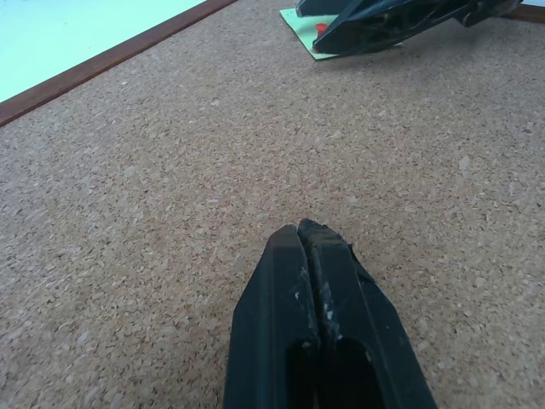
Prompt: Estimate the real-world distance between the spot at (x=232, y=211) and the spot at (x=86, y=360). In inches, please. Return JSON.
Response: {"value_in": 2.4}

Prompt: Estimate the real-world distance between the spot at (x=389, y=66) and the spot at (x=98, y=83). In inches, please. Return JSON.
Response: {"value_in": 6.2}

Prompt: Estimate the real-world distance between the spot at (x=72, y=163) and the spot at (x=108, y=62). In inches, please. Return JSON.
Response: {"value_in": 3.4}

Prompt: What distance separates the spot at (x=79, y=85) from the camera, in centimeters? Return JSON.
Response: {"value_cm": 18.4}

